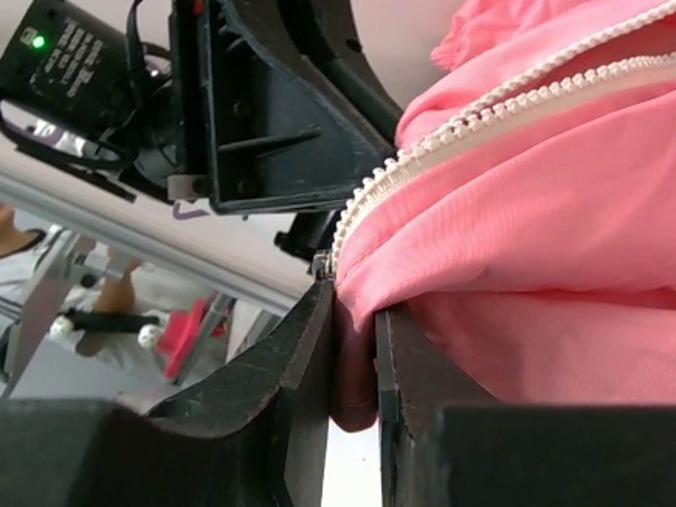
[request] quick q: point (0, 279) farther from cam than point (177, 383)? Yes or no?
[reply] No.
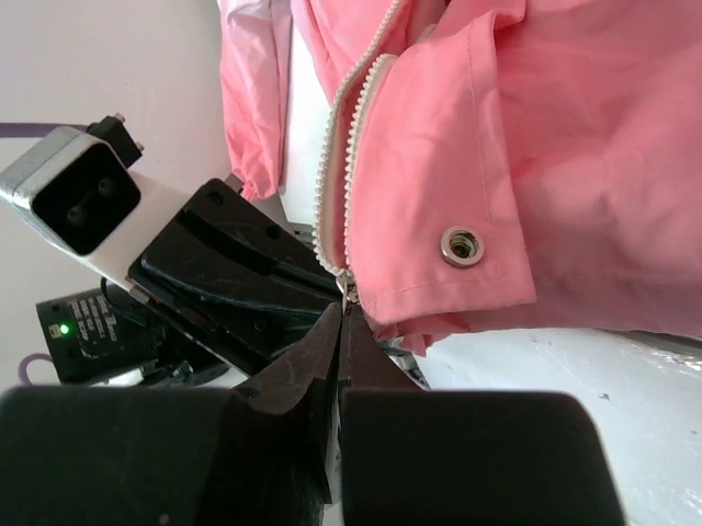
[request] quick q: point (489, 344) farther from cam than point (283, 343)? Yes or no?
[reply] Yes.
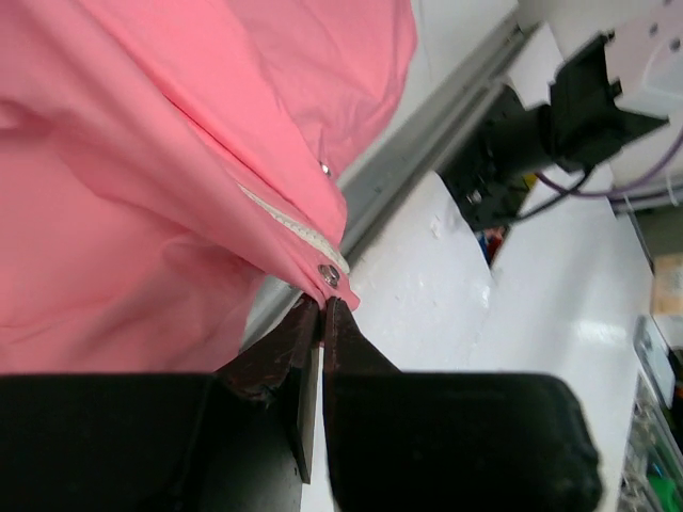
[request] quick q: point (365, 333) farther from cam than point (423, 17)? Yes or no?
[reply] No.
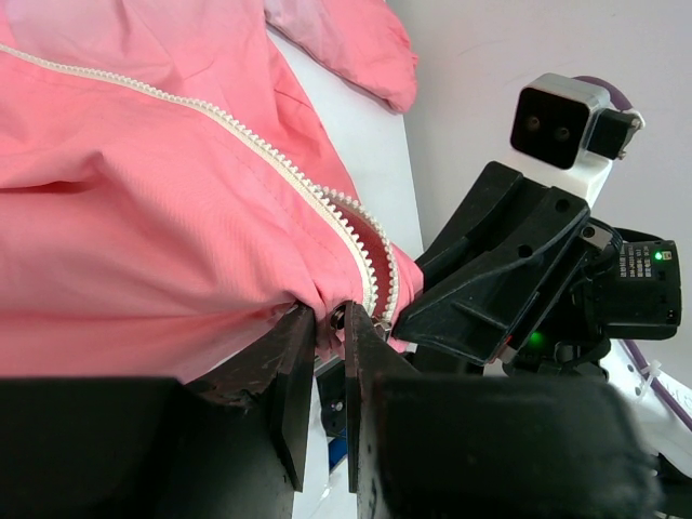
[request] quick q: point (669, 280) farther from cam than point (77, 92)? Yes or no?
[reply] Yes.
